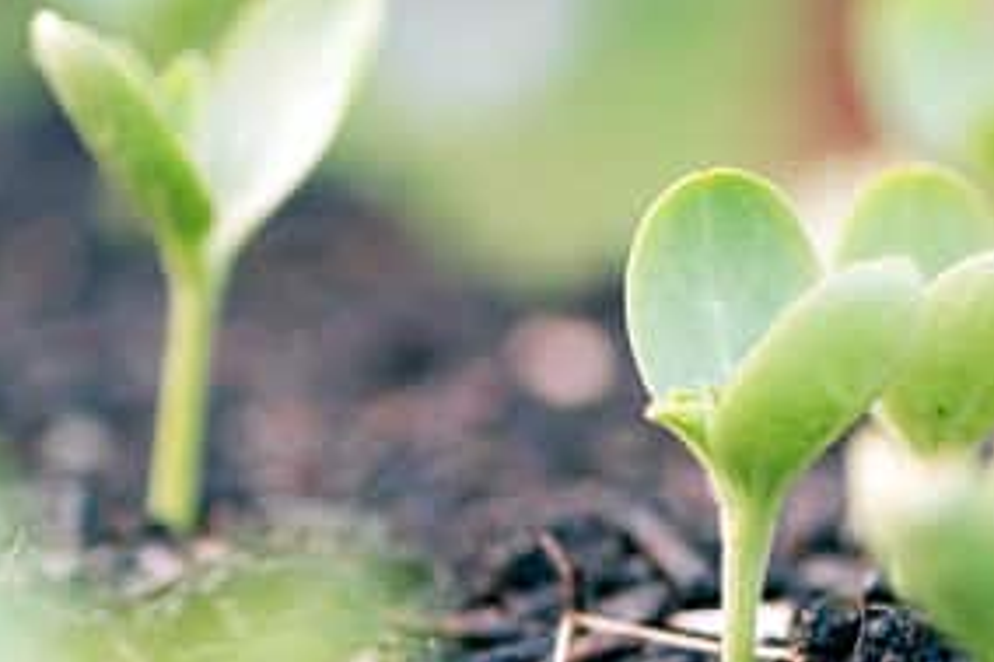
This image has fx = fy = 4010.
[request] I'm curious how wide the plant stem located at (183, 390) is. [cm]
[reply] Best guess: 0.4 centimeters.
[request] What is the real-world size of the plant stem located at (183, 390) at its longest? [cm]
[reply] About 2.5 centimeters, I think.
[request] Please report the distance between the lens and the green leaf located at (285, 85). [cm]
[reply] Roughly 36.1 centimeters.
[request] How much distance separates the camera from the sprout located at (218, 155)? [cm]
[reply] Approximately 36.5 centimeters.
